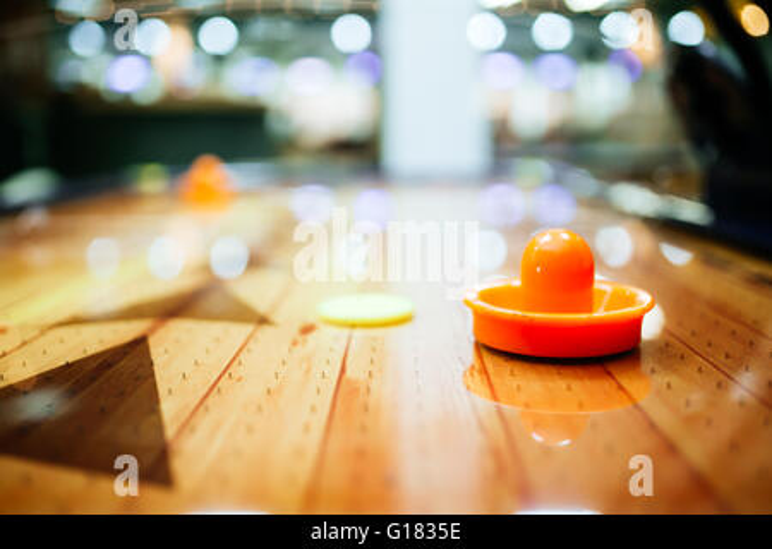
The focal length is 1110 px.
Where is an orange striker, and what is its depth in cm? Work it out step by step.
Location: (558, 304)
Endpoints: (465, 301), (651, 307)
Span in the image = √((651 - 465)² + (307 - 301)²) = 186 px
Physical span ≈ 10.3 cm
Distance from the camera = focal length · physical span / span in the image = 1110 · 10.3 / 186 = 61.5 cm
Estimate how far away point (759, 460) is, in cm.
49.0
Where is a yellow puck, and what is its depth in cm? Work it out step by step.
Location: (366, 309)
Endpoints: (318, 311), (412, 309)
Span in the image = √((412 - 318)² + (311 - 309)²) = 94 px
Physical span ≈ 6.1 cm
Distance from the camera = focal length · physical span / span in the image = 1110 · 6.1 / 94 = 72.0 cm
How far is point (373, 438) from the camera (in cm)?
51.5
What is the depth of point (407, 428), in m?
0.53
